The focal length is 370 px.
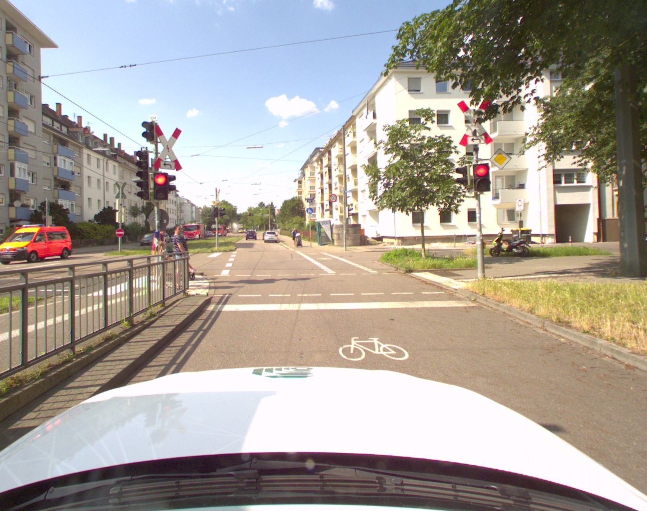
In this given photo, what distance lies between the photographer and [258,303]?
7.60m

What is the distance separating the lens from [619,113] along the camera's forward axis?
381 inches

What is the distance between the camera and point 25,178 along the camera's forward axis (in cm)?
3260

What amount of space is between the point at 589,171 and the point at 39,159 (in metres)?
46.6

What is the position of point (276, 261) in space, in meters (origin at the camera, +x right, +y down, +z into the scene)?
(-2.39, 0.26, 17.99)

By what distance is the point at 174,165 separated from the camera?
9898 mm

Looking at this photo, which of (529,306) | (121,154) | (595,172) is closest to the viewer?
(529,306)

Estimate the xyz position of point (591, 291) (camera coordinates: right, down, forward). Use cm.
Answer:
(476, 61, 749)

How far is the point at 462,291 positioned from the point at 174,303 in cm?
603

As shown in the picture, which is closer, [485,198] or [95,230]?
[485,198]

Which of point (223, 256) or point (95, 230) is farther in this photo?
point (95, 230)

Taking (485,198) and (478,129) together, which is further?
(485,198)

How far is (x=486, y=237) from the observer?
110ft

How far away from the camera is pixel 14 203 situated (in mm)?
31073

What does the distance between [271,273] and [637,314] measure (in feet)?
30.0

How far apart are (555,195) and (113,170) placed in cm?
6201

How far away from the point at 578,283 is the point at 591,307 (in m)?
2.25

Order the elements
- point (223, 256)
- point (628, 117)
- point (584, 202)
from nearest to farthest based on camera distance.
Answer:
1. point (628, 117)
2. point (223, 256)
3. point (584, 202)

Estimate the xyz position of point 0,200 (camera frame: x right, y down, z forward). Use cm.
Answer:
(-2966, -490, 3035)

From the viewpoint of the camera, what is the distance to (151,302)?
5.89 meters

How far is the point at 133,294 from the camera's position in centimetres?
522

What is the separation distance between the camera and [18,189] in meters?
31.5

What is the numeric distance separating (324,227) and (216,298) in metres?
25.1
